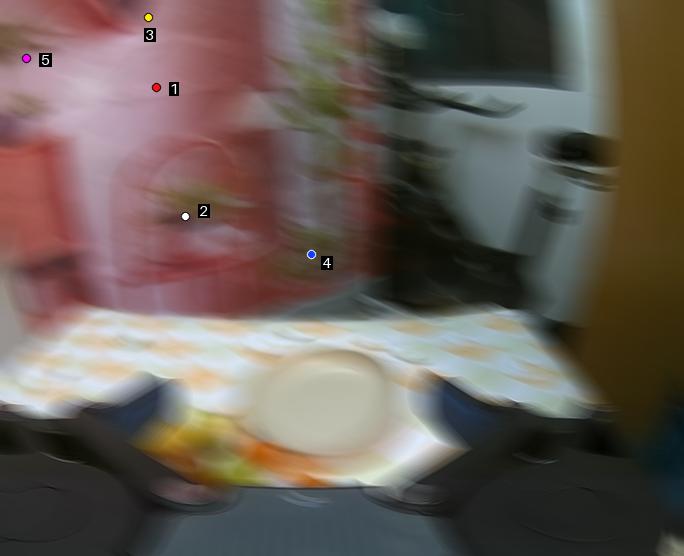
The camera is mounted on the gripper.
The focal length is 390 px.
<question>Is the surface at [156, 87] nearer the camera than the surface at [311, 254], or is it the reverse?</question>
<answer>surface at [156, 87]</answer>
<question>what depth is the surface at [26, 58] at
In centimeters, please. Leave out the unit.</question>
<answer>57.7</answer>
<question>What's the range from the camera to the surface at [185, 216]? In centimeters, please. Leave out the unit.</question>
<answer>100.0</answer>
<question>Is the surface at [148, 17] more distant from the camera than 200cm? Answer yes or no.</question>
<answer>No</answer>
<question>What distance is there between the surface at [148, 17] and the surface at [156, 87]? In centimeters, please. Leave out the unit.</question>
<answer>20.8</answer>
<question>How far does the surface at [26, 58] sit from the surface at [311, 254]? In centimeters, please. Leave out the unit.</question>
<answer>108.3</answer>
